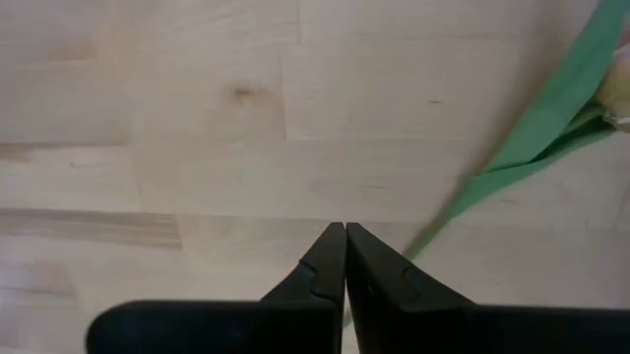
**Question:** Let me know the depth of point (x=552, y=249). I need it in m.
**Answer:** 0.183

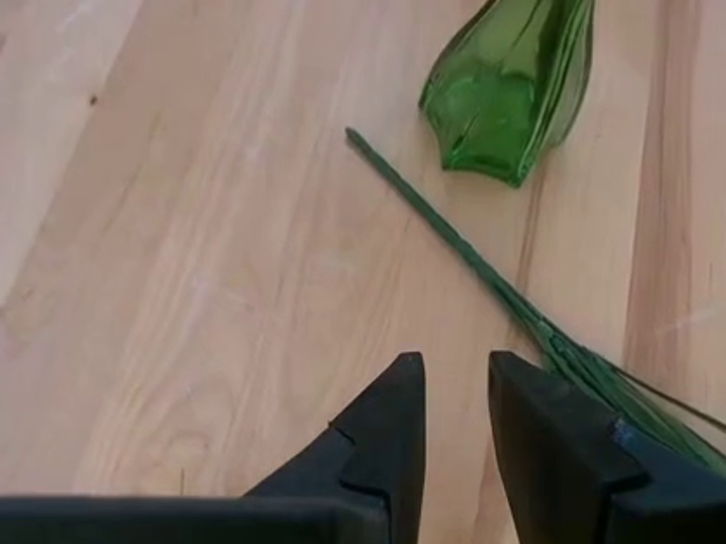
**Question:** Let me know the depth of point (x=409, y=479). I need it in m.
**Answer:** 0.075

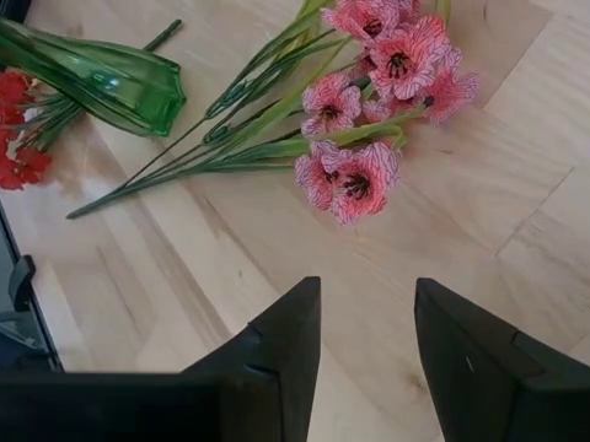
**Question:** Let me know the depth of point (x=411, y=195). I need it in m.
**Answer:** 0.188

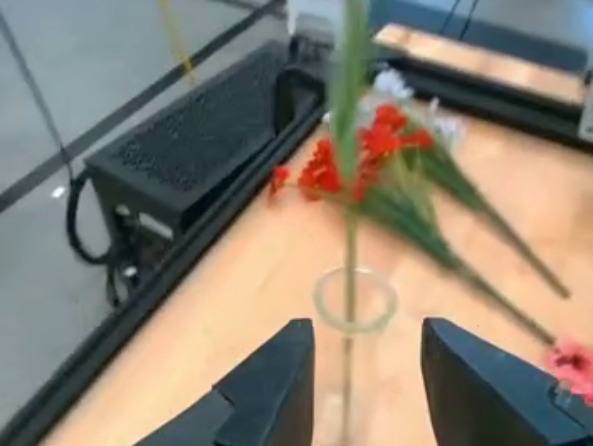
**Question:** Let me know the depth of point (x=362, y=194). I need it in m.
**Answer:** 0.551

